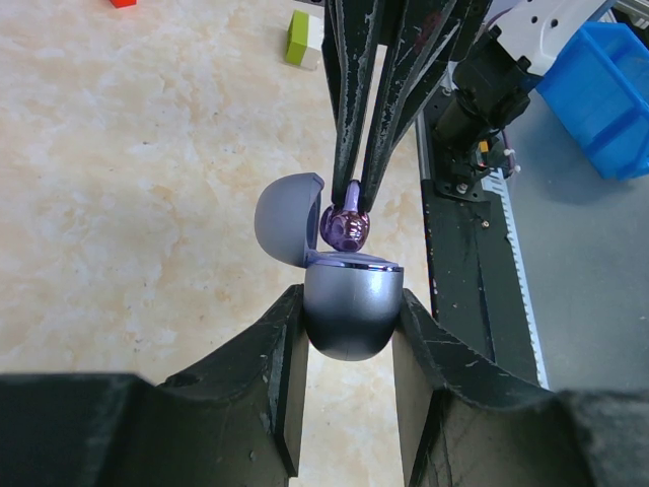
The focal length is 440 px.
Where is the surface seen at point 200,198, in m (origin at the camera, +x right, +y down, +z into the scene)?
(-0.116, -0.042, 0.419)

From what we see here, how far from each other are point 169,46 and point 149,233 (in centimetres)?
24.3

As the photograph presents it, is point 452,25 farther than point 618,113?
No

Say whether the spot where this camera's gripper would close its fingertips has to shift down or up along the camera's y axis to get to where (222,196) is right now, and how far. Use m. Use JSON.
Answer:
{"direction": "up", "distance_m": 0.065}

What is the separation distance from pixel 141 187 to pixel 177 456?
39.8 centimetres

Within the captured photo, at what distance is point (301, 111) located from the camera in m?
0.520

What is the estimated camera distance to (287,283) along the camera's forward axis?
16.05 inches

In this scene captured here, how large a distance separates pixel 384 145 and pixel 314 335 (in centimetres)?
6.5

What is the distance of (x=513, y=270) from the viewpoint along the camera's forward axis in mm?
504

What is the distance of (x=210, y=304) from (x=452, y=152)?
36.0cm

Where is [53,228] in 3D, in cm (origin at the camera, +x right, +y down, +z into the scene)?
(-21.7, -1.2, 36.2)

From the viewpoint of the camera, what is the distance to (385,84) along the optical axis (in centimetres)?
13.5

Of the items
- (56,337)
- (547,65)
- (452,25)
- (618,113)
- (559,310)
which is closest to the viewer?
(452,25)

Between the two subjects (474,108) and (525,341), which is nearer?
(525,341)

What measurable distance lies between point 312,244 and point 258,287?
281 millimetres

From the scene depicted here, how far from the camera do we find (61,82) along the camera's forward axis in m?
0.430

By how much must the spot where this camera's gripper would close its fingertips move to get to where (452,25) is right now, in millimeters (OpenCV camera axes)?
(38, -98, 7)

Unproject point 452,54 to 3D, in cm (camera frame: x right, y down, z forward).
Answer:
(5.2, -7.6, 17.2)

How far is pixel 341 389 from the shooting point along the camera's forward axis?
1.234 feet

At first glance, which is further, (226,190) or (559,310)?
(559,310)

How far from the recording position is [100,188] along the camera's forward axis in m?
0.392

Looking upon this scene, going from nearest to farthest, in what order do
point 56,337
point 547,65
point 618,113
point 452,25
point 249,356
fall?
point 249,356, point 452,25, point 56,337, point 547,65, point 618,113

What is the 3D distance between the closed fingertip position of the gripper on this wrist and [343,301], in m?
0.039

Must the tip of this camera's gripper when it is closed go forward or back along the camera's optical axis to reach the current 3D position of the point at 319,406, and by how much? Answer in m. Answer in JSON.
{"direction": "forward", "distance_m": 0.214}

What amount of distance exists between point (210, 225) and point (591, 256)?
491mm

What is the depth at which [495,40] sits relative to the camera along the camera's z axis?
44.7 centimetres

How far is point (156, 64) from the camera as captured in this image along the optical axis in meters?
0.481
